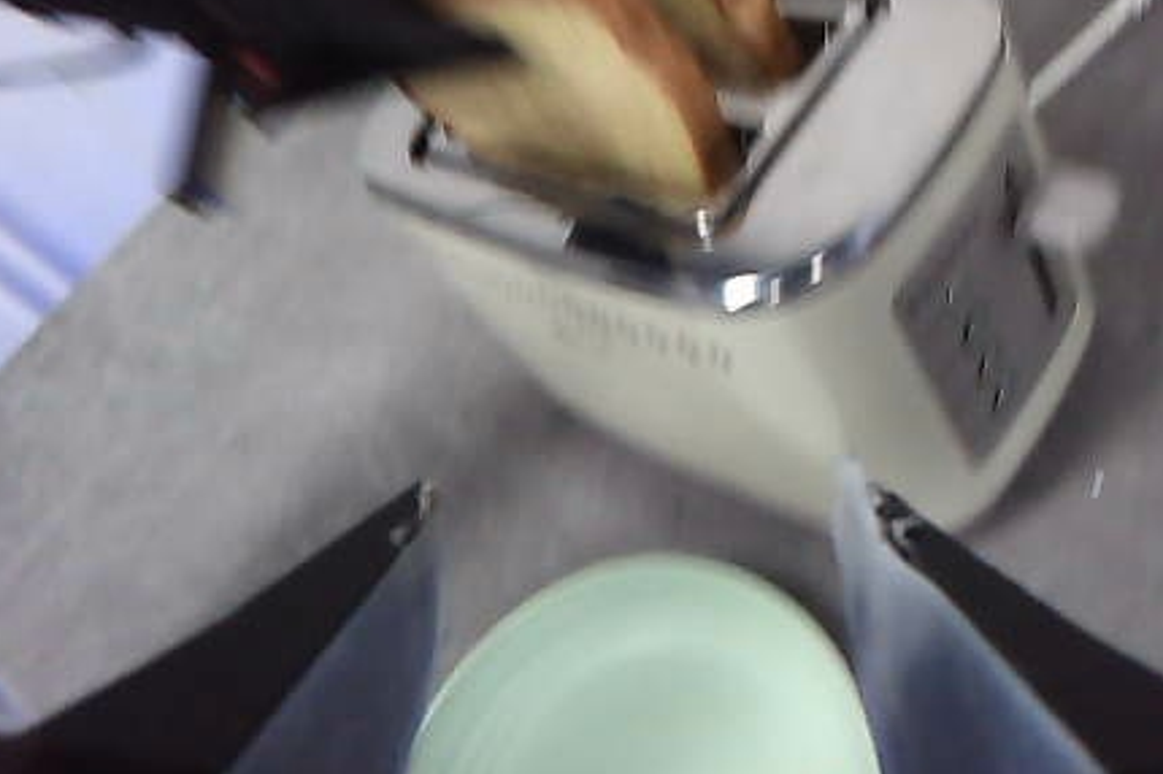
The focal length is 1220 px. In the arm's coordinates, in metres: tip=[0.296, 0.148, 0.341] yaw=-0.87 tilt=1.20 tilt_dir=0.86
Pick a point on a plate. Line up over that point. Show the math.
Plate: at (655, 713)
Spot straight below the gripper: below the picture
Offset right in the picture ≈ -0.125 m
Offset up in the picture ≈ 0.148 m
Picture right, in the arm's axes = (cos(yaw), sin(yaw)) = (cos(-0.87), sin(-0.87)) = (0.645, -0.764)
Picture up, in the arm's axes = (-sin(yaw), cos(yaw)) = (0.764, 0.645)
Move = offset right × picture right + offset up × picture up = -0.125 × (0.645, -0.764) + 0.148 × (0.764, 0.645) = (0.032, 0.191) m
Goal = tip + move = (0.296, 0.148) + (0.032, 0.191) = (0.328, 0.339) m
Distance to move = √(0.032² + 0.191²) = 0.194 m
Already lined up (within 0.02 m)? 0.194 ≥ 0.02, so no
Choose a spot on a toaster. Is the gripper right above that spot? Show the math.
Toaster: at (847, 312)
Spot straight below the gripper: below the picture
Offset right in the picture ≈ 0.000 m
Offset up in the picture ≈ 0.174 m
Picture right, in the arm's axes = (cos(yaw), sin(yaw)) = (cos(-0.87), sin(-0.87)) = (0.645, -0.764)
Picture up, in the arm's axes = (-sin(yaw), cos(yaw)) = (0.764, 0.645)
Move = offset right × picture right + offset up × picture up = 0.000 × (0.645, -0.764) + 0.174 × (0.764, 0.645) = (0.133, 0.112) m
Goal = tip + move = (0.296, 0.148) + (0.133, 0.112) = (0.429, 0.260) m
Distance to move = √(0.133² + 0.112²) = 0.174 m
Lined up (within 0.02 m)? 0.174 ≥ 0.02, so no
